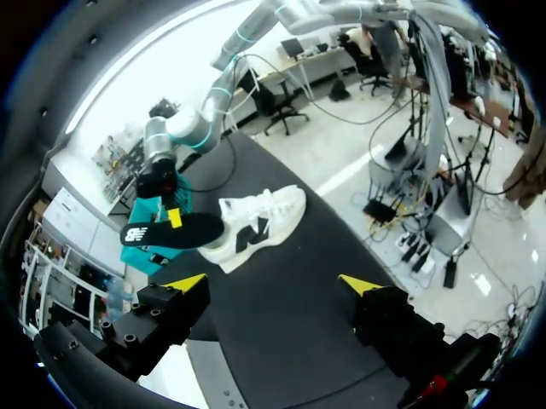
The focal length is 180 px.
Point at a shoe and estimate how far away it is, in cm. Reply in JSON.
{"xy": [260, 221], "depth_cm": 39.3}
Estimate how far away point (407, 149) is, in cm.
88.3
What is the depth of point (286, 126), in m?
2.205
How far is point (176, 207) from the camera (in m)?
0.364
